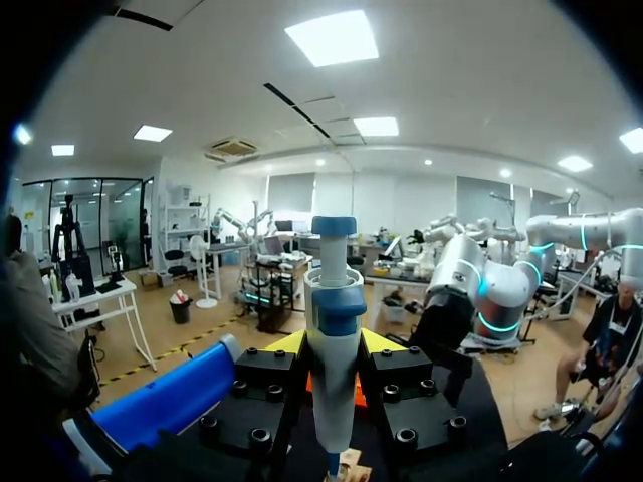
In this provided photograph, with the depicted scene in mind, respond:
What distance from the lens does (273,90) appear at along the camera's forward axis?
68.90 inches

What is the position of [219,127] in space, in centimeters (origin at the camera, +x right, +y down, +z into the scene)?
(-171.0, -189.4, 251.6)

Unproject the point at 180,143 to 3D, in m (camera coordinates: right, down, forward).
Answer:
(-2.736, -1.955, 2.759)

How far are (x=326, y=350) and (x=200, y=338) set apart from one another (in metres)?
2.30

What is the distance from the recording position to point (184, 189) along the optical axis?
11.628 ft

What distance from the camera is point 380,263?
2002 millimetres

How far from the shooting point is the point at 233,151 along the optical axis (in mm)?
3602

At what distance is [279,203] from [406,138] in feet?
14.02

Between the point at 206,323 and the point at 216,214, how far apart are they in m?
1.37

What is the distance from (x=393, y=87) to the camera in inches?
65.25

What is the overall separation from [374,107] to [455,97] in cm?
102.4

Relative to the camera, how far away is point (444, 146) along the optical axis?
299.0 cm

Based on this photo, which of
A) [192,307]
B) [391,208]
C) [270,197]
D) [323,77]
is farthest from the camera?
[270,197]

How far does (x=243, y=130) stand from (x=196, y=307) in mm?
2755

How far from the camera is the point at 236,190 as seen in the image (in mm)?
5347

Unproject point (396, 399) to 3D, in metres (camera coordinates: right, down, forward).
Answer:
(0.025, 0.057, 0.065)

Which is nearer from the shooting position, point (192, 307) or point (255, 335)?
point (255, 335)

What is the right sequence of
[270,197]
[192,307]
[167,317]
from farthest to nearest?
[270,197], [192,307], [167,317]

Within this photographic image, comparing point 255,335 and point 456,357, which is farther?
point 255,335

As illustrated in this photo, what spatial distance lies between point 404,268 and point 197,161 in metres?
4.92

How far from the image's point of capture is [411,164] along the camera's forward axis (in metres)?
4.18

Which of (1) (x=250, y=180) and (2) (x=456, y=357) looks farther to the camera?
(1) (x=250, y=180)

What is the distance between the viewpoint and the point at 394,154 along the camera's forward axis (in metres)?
3.66
